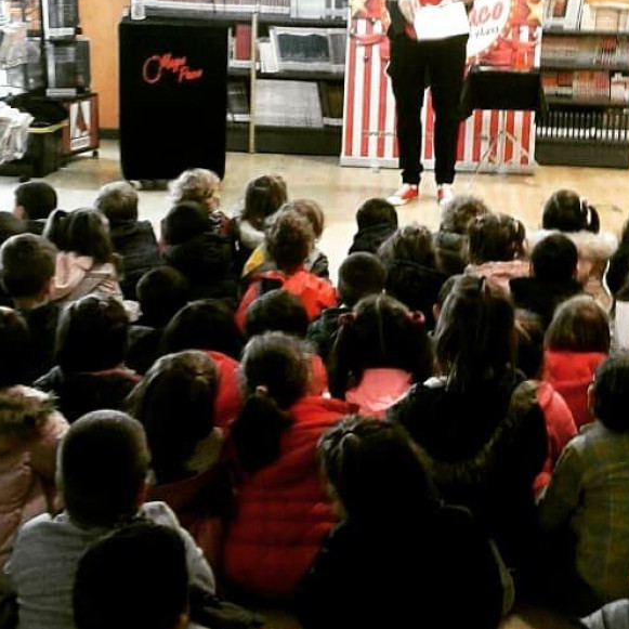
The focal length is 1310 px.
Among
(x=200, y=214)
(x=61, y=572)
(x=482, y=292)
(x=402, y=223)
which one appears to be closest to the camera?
(x=61, y=572)

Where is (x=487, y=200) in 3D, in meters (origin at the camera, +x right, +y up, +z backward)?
(0.99, 0.65, -7.38)

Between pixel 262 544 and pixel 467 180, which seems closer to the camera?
pixel 262 544

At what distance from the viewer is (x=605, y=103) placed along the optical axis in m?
8.68

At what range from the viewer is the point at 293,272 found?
12.5ft

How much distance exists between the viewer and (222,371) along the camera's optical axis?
289cm

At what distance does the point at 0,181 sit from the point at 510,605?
222 inches

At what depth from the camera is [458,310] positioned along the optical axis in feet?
8.72

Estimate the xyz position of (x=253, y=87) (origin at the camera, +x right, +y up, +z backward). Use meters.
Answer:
(-0.41, 1.53, -8.72)

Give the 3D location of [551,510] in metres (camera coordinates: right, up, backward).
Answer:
(0.49, -0.40, -2.69)

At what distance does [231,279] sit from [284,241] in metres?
0.35

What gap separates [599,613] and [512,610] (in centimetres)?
67

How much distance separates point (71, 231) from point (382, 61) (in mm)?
4750

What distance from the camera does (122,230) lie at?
427 cm

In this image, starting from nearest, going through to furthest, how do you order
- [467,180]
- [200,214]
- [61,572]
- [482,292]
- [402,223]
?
[61,572] < [482,292] < [200,214] < [402,223] < [467,180]

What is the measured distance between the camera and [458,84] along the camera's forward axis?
6992 mm

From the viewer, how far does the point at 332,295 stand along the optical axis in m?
3.85

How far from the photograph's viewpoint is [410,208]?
7062mm

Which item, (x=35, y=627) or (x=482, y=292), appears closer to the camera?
(x=35, y=627)

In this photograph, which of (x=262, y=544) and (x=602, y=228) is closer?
(x=262, y=544)

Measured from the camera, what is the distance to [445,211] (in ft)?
14.6

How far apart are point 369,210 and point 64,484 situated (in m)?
2.48

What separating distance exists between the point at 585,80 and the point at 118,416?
279 inches
